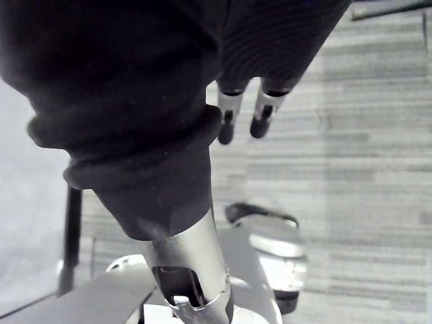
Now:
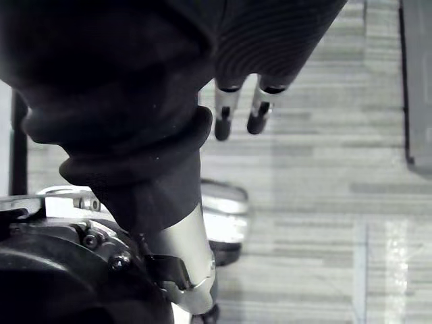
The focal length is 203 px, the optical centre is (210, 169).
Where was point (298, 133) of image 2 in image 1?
[355, 156]
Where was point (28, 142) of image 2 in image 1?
hidden
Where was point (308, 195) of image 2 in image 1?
[370, 225]
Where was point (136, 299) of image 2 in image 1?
out of view
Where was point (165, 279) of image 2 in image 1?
on the gripper
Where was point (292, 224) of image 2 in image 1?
[352, 258]
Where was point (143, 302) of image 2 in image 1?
out of view
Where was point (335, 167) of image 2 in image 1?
[401, 194]
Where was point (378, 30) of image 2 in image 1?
out of view
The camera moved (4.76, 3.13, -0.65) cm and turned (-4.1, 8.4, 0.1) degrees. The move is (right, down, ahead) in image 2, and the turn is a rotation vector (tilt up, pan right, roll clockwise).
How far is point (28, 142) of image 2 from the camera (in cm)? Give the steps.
In image 1: hidden, so can't triangulate
Estimated depth: about 64.2 cm
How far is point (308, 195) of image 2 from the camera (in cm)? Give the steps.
In image 1: (370, 225)
Lens distortion: small
Corrected for the turn = (370, 225) rotated by (4.1, -8.4, -0.1) degrees = (325, 205)
Shift in x = 325 - 308 = 17 px
Pixels from centre = 325 - 210 = 115 px
Depth = (focal length * move right - pixels from centre * move ahead) / shift = (203 * 4.76 - 115 * (-0.65)) / 17 = (966.28 - (-74.75)) / 17 = 1041.03 / 17 = 61.2 cm
